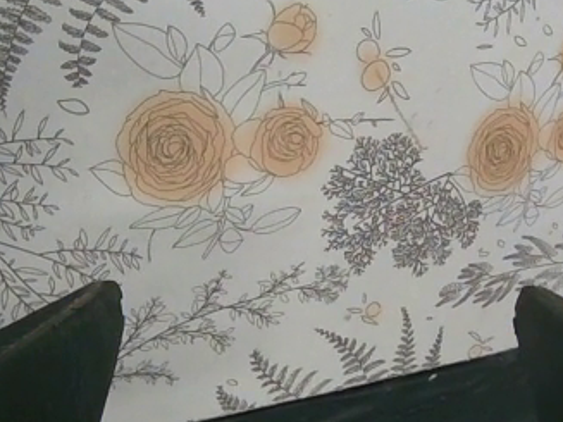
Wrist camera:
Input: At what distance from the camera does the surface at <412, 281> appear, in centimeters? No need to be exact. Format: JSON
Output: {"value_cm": 30}
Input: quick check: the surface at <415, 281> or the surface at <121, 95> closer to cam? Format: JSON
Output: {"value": "surface at <121, 95>"}
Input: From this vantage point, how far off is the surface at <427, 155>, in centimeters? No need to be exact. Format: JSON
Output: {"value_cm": 28}
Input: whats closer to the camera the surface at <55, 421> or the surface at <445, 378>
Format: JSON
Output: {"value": "surface at <55, 421>"}
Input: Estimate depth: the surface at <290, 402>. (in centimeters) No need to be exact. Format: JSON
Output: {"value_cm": 29}
